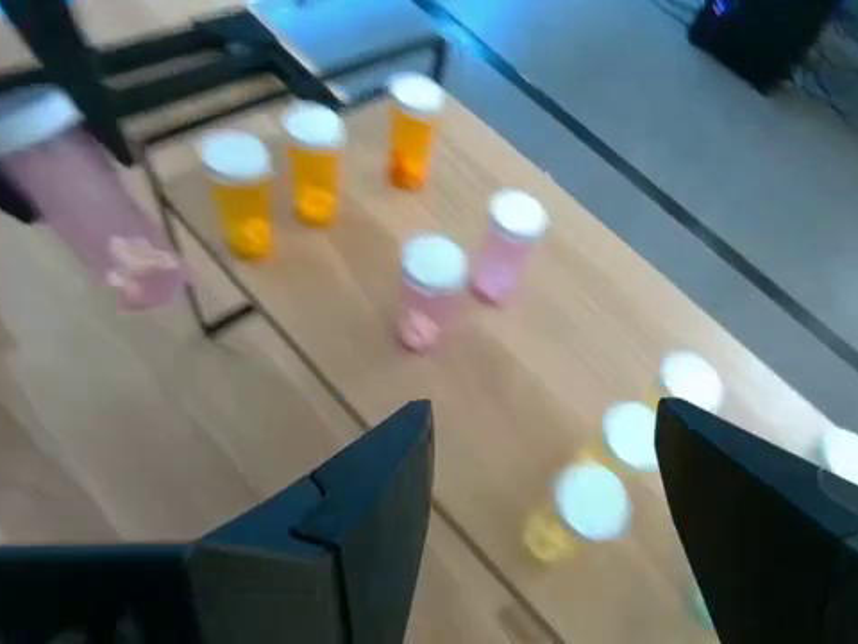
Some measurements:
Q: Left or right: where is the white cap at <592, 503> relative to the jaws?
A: right
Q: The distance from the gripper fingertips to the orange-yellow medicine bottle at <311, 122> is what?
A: 220 millimeters
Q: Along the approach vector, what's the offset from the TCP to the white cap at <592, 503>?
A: 72 millimeters
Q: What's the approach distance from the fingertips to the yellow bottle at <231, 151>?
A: 167 millimeters
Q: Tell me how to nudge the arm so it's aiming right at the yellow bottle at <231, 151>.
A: left: 128 millimeters, up: 38 millimeters
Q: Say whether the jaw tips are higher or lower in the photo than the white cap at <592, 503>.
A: higher
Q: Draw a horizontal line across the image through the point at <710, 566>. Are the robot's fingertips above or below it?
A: above
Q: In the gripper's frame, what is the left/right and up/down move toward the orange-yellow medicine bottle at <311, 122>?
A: left: 99 millimeters, up: 49 millimeters
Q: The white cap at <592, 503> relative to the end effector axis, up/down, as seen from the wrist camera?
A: down: 75 millimeters
